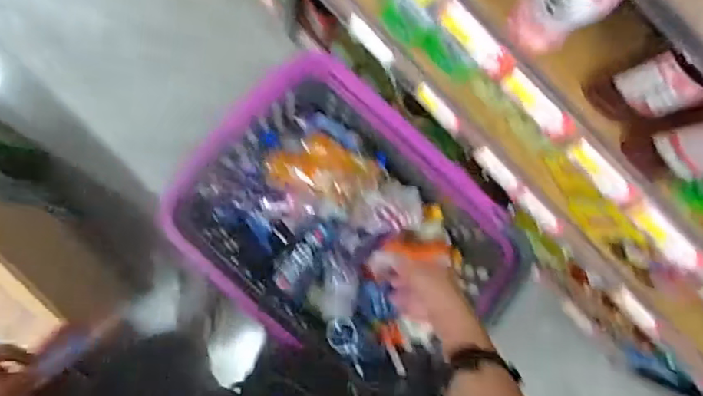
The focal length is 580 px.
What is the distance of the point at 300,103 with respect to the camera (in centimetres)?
120.1

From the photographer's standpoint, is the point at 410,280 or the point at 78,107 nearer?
the point at 410,280

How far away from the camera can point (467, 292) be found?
114.1cm

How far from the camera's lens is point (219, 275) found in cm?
106.6

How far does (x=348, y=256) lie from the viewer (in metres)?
1.118

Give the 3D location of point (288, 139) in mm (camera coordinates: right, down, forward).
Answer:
(-129, -120, 1185)

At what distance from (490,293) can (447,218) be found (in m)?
0.260

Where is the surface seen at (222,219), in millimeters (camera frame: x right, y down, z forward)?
(-240, 41, 1075)

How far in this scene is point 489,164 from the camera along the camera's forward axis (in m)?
1.055

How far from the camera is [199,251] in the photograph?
1054 mm

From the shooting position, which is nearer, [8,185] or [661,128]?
[661,128]

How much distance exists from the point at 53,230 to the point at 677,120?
1.067 meters

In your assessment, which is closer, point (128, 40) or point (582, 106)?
point (582, 106)

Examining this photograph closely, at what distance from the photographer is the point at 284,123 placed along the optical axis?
1.215 m

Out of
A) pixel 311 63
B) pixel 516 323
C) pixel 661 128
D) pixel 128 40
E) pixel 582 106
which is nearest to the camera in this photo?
pixel 661 128

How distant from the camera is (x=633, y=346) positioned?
1353 mm

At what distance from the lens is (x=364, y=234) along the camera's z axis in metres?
1.126

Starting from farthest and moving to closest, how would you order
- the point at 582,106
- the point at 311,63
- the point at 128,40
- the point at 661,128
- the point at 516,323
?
the point at 516,323 > the point at 128,40 > the point at 311,63 > the point at 582,106 > the point at 661,128

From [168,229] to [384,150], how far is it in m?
0.449

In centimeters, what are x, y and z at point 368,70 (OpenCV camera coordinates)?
(3.6, -27.7, 126.5)

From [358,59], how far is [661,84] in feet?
2.517

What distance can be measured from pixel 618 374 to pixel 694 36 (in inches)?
53.67

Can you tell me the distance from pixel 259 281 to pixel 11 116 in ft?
3.376
